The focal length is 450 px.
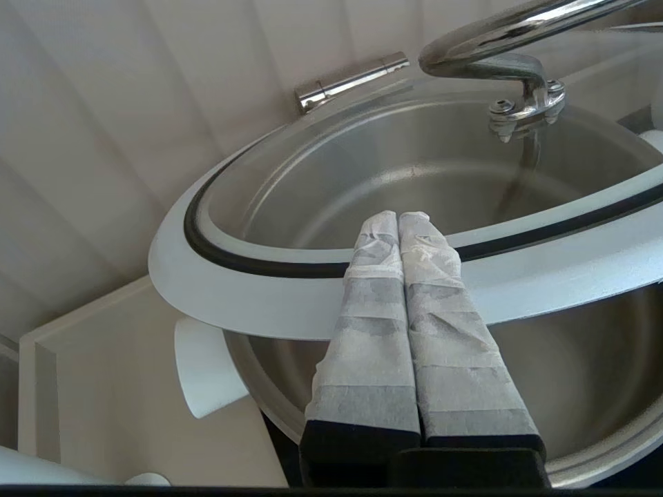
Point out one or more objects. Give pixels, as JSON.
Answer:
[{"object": "pot", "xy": [608, 386]}]

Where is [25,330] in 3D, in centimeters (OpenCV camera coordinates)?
(-31.3, 8.4, 47.9)

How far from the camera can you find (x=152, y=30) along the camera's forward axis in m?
0.33

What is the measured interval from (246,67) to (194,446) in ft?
1.03

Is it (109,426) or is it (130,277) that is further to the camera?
(130,277)

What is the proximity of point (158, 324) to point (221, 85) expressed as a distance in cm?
23.5

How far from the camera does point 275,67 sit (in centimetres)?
39.1

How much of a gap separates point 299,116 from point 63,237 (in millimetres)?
243

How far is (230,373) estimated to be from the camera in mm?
299

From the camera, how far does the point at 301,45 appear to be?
0.39m

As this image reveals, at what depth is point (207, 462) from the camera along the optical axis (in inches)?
14.11

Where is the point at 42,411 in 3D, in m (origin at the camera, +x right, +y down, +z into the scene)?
(-0.252, 0.143, 0.406)

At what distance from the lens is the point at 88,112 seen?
1.166 feet

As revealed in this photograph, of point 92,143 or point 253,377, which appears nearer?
point 253,377

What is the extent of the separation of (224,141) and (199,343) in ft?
0.66

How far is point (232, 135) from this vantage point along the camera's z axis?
0.42 m

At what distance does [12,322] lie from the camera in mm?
466

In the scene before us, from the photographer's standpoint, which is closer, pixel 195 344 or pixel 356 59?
pixel 195 344
